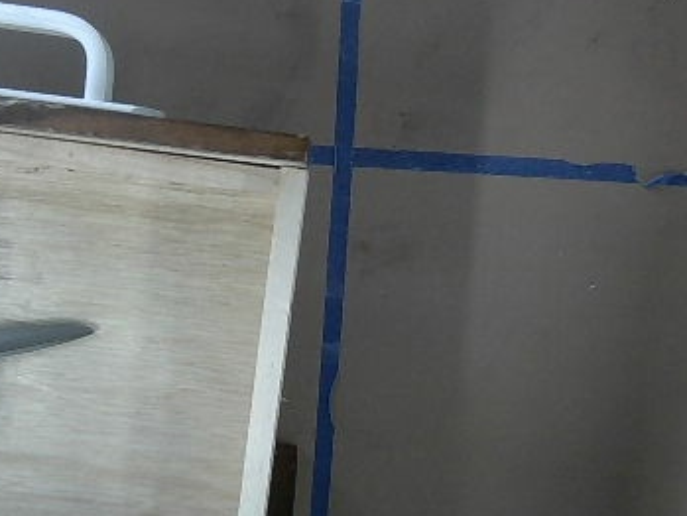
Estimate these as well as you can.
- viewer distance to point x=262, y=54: 46.5 cm
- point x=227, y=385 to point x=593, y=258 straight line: 22.3 cm
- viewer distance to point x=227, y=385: 36.4 cm
